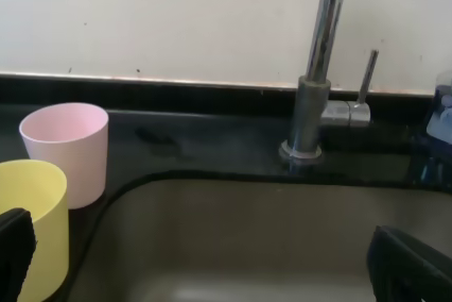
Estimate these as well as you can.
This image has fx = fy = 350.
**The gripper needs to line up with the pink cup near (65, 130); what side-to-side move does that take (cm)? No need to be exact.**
14 left

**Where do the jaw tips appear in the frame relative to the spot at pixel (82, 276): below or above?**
above

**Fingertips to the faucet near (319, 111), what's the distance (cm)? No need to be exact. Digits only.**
34

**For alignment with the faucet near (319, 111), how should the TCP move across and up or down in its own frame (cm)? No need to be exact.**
13 right, then 11 down

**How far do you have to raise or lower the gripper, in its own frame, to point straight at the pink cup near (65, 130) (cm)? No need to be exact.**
10 down

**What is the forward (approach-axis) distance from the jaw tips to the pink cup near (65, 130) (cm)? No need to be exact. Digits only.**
23

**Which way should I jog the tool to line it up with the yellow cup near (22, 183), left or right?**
left

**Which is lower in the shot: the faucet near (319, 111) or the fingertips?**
the fingertips

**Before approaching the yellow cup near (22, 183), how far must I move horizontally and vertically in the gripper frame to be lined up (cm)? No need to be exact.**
14 left, then 10 down

